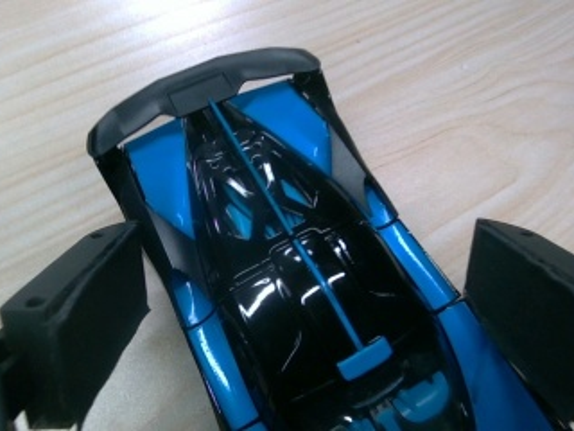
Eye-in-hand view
Prompt: At what distance from the camera does the car at (291, 261) appear?
Response: 8.2 centimeters

Prompt: Which is at a greater distance from the camera, the spot at (526, 171) or the spot at (467, 406)?
Response: the spot at (526, 171)

Prompt: If I'm looking through this camera, how far away is the spot at (474, 399)?
Response: 7.9 centimeters

Prompt: Which lies at the greater depth: the spot at (277, 114) or the spot at (569, 381)?
Response: the spot at (277, 114)

Prompt: what depth is the spot at (311, 297) at
Response: 8.0 centimeters

Prompt: depth from camera for the spot at (499, 284)
Response: 8.2 centimeters

